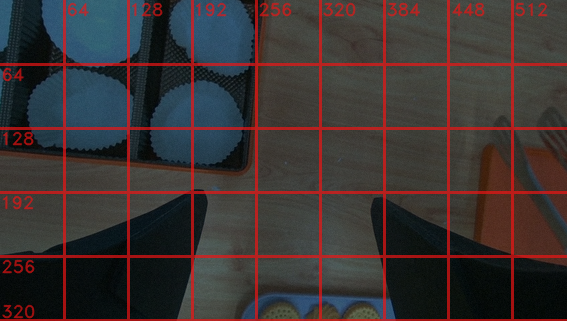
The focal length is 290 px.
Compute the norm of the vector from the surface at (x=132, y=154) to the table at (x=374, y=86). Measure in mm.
277
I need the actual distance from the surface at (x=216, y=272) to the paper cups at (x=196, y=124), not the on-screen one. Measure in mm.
162
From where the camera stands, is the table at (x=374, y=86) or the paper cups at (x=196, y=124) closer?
paper cups
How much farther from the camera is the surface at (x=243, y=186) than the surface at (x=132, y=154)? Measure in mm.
64
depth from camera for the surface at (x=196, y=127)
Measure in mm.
289
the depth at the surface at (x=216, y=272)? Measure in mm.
316
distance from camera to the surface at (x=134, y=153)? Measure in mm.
260
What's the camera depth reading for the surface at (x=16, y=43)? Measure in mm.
248
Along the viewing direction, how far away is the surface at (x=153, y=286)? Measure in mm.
94
